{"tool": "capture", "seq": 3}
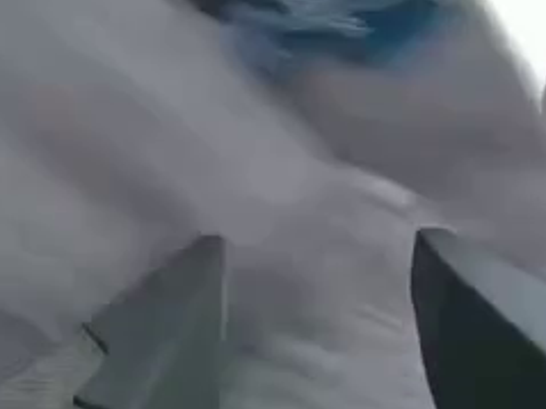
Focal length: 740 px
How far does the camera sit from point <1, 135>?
14.7 centimetres
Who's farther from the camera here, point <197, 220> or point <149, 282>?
point <197, 220>
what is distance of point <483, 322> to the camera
8.2 centimetres
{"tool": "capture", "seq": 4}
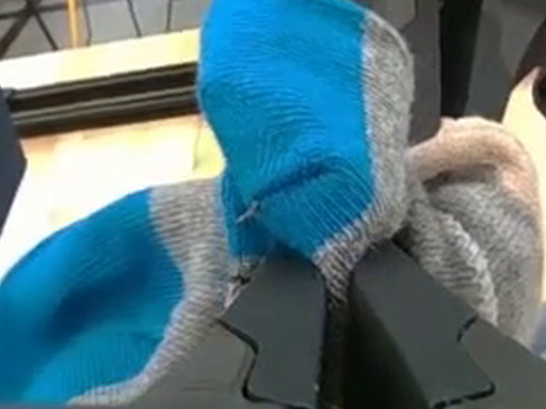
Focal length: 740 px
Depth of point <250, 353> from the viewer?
6.9 centimetres
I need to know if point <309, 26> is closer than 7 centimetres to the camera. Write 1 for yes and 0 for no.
0
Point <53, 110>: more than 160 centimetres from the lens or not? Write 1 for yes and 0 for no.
0
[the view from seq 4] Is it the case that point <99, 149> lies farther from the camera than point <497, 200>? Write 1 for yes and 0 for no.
1
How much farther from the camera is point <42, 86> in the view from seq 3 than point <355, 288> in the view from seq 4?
5.9 centimetres
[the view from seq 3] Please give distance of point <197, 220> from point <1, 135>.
4.4 centimetres
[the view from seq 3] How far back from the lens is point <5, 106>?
14.7 centimetres
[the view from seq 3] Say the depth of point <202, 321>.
8.0 centimetres
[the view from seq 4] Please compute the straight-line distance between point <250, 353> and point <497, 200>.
6.6 centimetres
